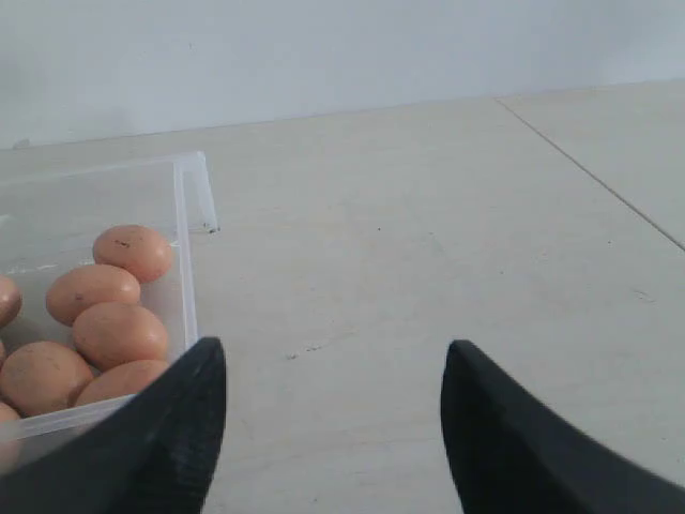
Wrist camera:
Taking depth into account, the point at [606, 110] and the point at [373, 251] are 39.4 cm apart.
The point at [495, 449] sits 8.8 cm from the camera.
Between the point at [123, 320] and the point at [121, 433], the one that lies farther from the camera is the point at [123, 320].
The depth gap between the point at [373, 251] and the farther point at [606, 110] is 21.1 cm.
The point at [611, 496] is at a depth of 6.4 cm.
The range from the camera to the point at [597, 120] is 61.2 cm.
